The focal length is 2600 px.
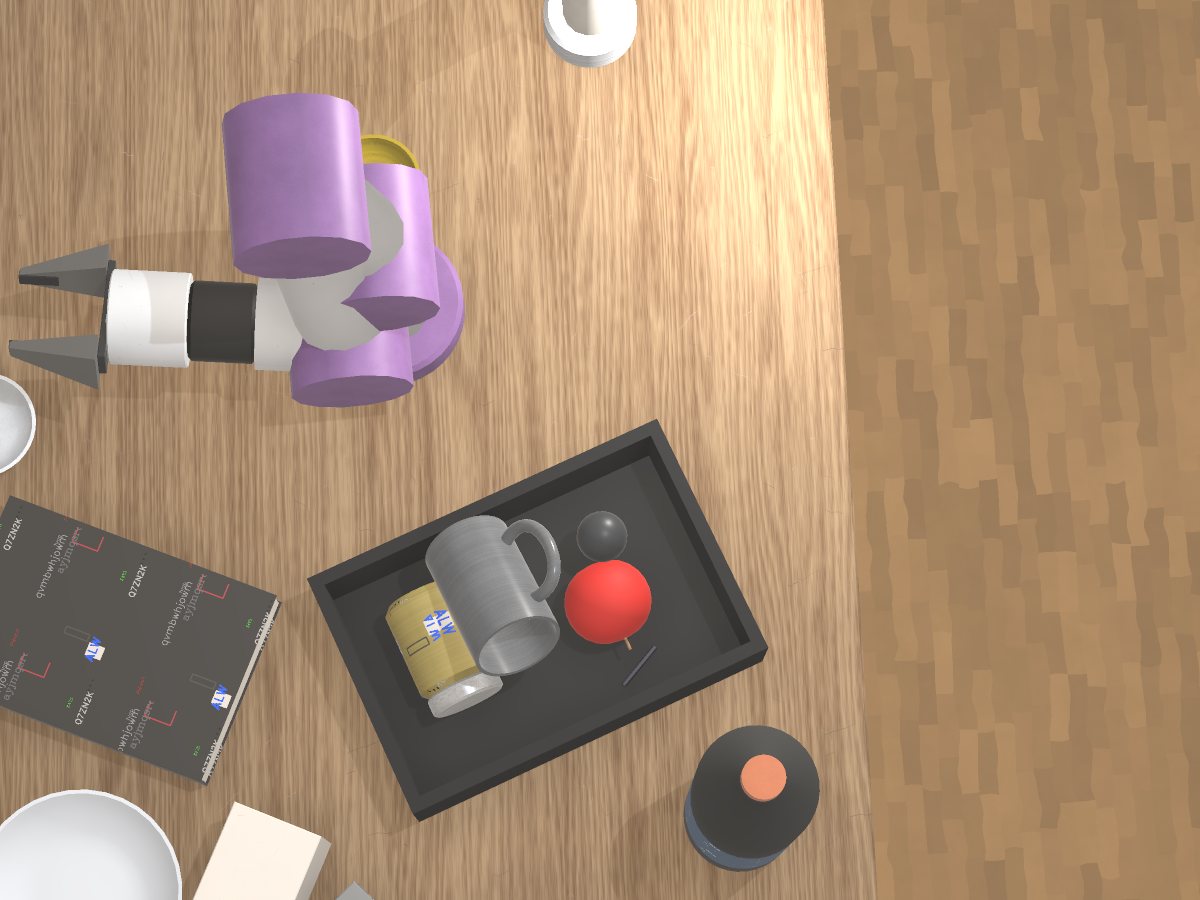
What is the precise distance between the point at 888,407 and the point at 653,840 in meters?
0.992

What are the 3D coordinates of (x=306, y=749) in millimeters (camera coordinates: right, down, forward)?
(-232, 237, 2060)

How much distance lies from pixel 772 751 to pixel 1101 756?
45.02 inches

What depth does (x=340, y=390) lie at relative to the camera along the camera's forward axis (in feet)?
6.636

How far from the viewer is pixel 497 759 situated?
6.743ft

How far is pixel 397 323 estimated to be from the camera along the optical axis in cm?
198.3

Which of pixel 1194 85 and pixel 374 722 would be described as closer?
pixel 374 722

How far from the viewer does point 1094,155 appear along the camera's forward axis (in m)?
2.992

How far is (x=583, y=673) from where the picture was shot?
6.792 ft

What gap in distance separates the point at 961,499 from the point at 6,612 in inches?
48.10

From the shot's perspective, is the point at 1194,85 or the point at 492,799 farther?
the point at 1194,85

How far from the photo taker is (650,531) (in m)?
2.096

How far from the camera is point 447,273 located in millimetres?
2110

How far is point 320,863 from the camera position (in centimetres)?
202.2

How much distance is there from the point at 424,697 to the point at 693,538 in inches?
9.72

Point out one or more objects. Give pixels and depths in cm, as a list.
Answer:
- ball (601, 536): 201.8 cm

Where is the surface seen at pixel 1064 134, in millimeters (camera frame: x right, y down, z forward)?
(535, -363, 2997)
